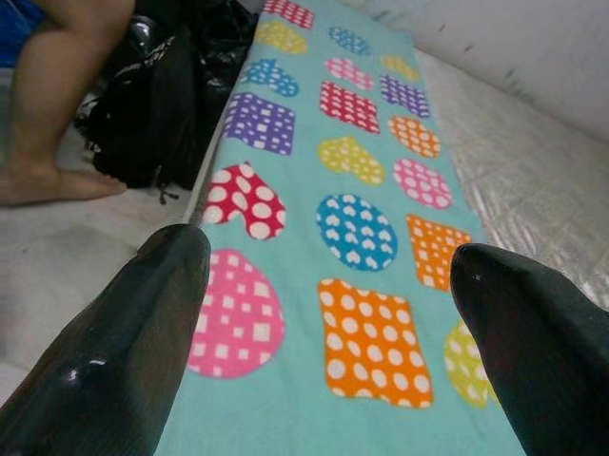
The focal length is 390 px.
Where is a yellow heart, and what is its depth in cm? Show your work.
Pixel: (343, 154)
Opposite edges: (328, 140), (373, 184)
Apparent size = sqrt((373 - 328)**2 + (184 - 140)**2) = 63 px
Real size ~ 11.2 cm
Depth = focal length * real size / apparent size = 390 * 11.2 / 63 = 69.3 cm
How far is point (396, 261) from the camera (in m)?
0.549
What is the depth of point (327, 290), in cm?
46.6
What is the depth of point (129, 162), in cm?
90.4
